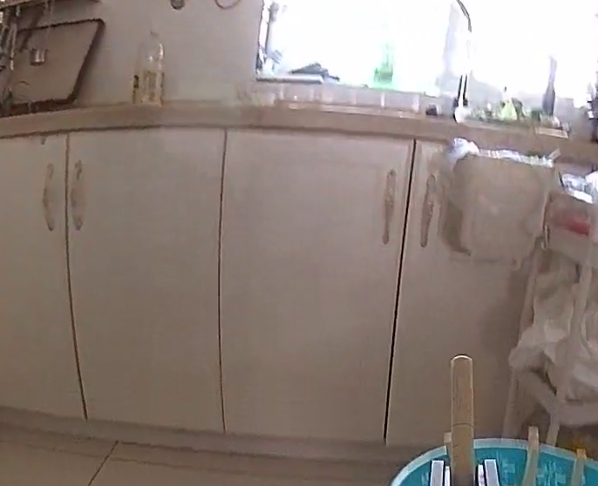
Query: Estimate how far from the lens the point at x=323, y=383 is. Measure in inches. Round it.
Result: ~45 inches
Query: Depth to the point at x=267, y=293, please. Measure in inches. Round it.
Result: ~44 inches
Query: Estimate how far from the lens the point at x=336, y=130 is. Measure in inches. Round it.
Result: ~41 inches
Query: Quick one: depth of the point at x=575, y=213 in inches? Round it.
Result: ~32 inches
Query: So which is further, the point at x=588, y=259 or the point at x=423, y=250?
Result: the point at x=423, y=250
Query: What's the depth to the point at x=306, y=180 in inches? Round it.
Result: ~42 inches
